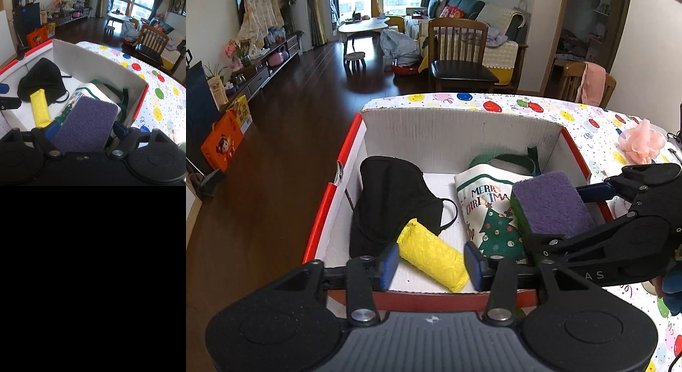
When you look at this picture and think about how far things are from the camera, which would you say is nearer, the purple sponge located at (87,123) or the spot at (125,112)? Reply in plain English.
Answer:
Of the purple sponge located at (87,123) and the spot at (125,112), the shallower in depth is the purple sponge located at (87,123).
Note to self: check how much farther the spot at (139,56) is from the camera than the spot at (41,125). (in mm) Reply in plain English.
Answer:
The spot at (139,56) sits deeper in the scene than the spot at (41,125), by 1042 mm.
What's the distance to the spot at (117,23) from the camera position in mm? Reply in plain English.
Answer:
The distance between the lens and the spot at (117,23) is 3206 mm.
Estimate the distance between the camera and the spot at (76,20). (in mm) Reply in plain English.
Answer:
The distance from the camera to the spot at (76,20) comes out to 3065 mm.
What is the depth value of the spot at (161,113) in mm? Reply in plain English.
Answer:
In this image, the depth of the spot at (161,113) is roughly 288 mm.
